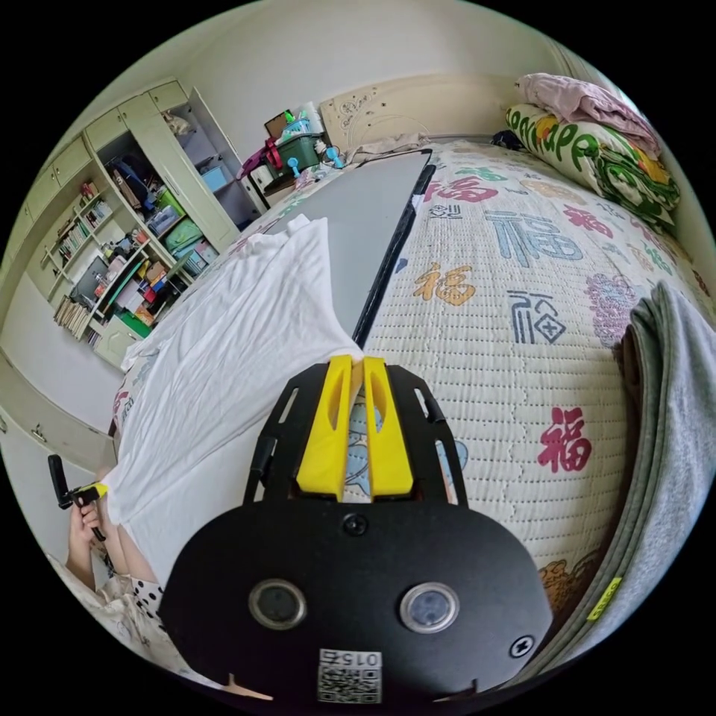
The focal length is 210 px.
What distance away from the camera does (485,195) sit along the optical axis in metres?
0.377

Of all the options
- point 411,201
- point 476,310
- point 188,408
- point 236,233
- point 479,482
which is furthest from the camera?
point 236,233

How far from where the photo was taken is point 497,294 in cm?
22.8

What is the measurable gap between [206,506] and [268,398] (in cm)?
17.2

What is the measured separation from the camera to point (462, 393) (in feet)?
0.627

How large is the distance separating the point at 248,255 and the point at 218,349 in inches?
14.61

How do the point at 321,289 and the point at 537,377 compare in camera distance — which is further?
the point at 321,289

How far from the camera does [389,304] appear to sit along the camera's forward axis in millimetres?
276

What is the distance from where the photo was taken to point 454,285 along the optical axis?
258 millimetres

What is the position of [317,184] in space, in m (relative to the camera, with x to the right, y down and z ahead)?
(-0.265, -1.194, 1.064)

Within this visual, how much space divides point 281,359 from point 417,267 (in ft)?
0.786

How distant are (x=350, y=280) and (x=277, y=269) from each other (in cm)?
19.4

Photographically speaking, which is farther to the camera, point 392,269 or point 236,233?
point 236,233

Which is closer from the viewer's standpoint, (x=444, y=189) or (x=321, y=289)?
(x=321, y=289)

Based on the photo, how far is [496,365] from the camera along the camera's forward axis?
7.49 inches

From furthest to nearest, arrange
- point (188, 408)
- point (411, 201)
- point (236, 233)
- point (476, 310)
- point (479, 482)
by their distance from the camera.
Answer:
point (236, 233) → point (411, 201) → point (188, 408) → point (476, 310) → point (479, 482)

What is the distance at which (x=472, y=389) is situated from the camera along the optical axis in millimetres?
189

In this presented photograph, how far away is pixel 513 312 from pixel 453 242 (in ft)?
0.576

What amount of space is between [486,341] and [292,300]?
0.274 m

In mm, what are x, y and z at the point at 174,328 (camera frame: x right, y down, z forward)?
(-625, -134, 554)

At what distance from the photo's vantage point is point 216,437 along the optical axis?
0.237 m

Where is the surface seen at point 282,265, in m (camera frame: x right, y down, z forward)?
(-0.155, -0.208, 0.388)

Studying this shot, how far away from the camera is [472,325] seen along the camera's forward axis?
220mm
